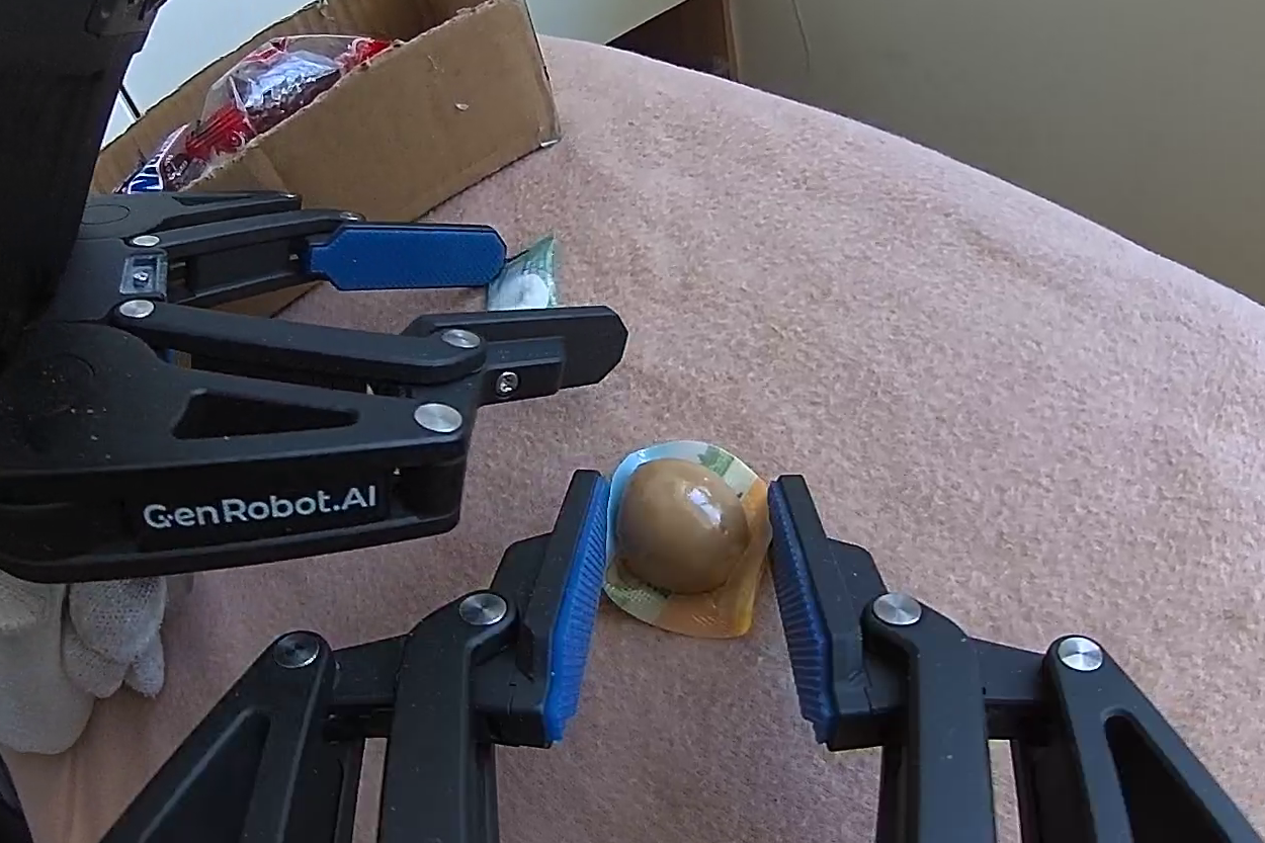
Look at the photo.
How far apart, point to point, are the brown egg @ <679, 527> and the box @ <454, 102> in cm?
around 15.6 cm
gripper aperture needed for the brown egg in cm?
around 2.6 cm
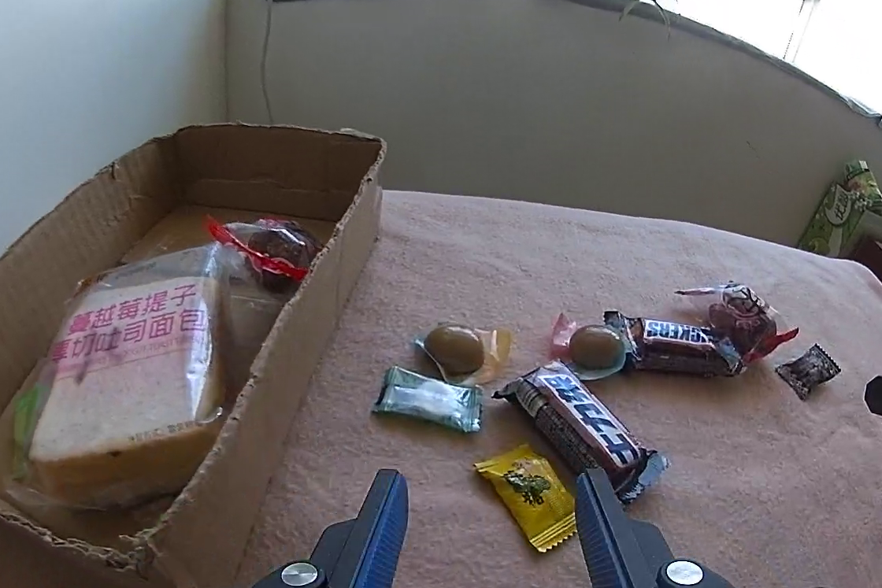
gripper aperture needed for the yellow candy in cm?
around 2.3 cm
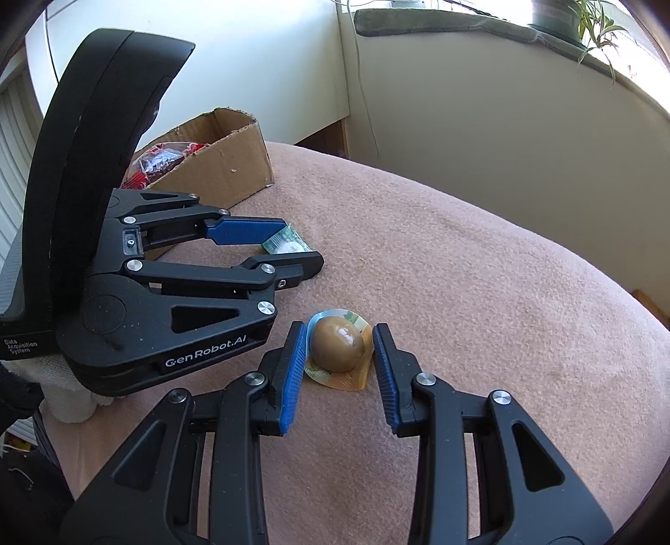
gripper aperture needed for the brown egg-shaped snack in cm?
around 2.6 cm
